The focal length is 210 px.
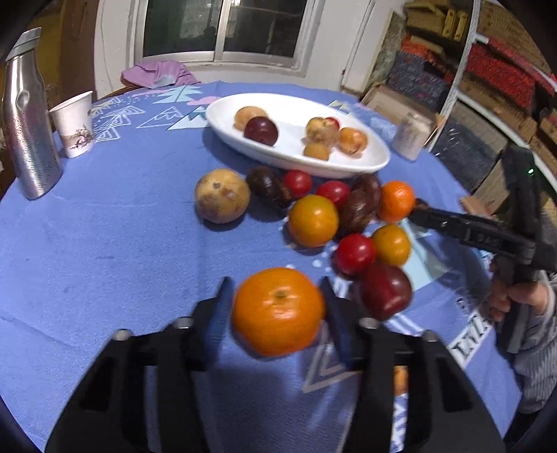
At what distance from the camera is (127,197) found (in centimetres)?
16.5

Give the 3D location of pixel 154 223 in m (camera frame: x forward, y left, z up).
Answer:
(0.152, 0.096, 0.005)

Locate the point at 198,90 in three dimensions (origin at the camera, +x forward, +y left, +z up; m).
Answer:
(0.392, 0.175, 0.317)

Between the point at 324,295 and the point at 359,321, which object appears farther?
the point at 324,295

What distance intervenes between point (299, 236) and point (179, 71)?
3.511 ft

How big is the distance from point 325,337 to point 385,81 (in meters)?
1.879

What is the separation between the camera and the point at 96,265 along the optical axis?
0.116 m

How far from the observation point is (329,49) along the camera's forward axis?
3.432 ft

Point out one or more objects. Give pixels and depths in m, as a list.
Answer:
- orange (277, 311): 0.091 m

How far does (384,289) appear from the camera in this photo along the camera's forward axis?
0.114 meters

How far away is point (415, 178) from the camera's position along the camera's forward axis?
0.307m

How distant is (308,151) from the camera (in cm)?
21.7

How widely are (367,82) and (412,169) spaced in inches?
56.89

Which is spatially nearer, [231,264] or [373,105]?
[231,264]

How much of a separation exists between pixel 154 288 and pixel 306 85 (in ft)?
5.164

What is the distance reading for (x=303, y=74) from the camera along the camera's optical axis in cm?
118.6

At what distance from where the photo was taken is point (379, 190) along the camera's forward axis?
181mm

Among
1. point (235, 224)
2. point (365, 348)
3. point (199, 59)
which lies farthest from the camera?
point (199, 59)
